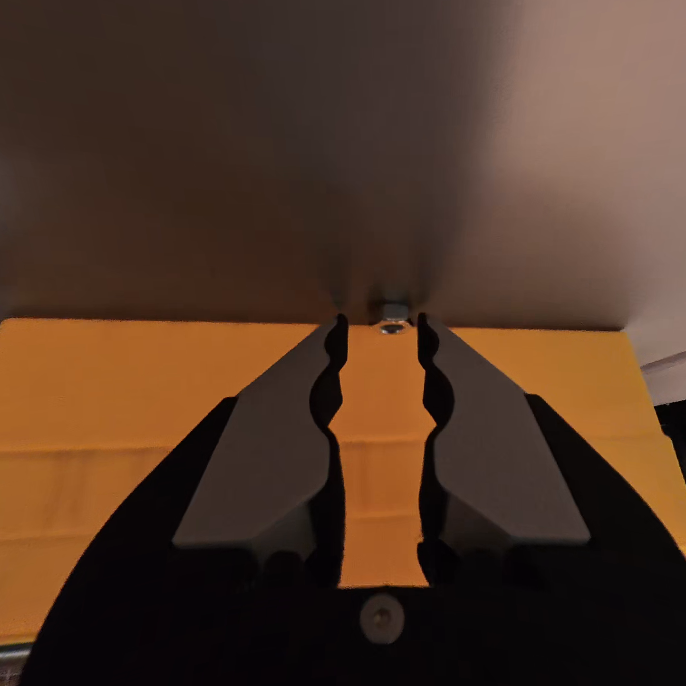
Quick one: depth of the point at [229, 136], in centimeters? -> Looks like 7.7 centimeters.
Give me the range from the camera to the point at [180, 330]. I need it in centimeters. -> It's about 16.2 centimeters away.
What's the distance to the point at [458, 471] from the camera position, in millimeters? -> About 72 millimeters from the camera.
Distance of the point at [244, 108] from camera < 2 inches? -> nope
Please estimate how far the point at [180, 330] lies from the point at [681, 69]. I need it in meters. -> approx 0.163 meters
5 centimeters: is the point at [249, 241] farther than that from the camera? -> yep
